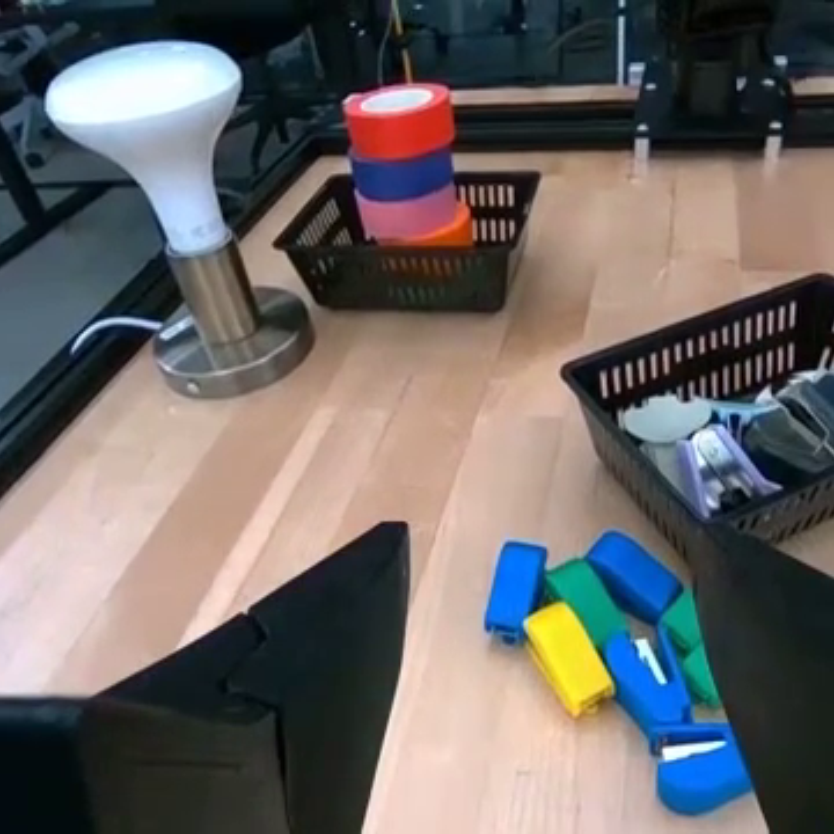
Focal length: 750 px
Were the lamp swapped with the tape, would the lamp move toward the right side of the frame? Yes
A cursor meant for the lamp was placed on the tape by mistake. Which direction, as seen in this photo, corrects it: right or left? Left
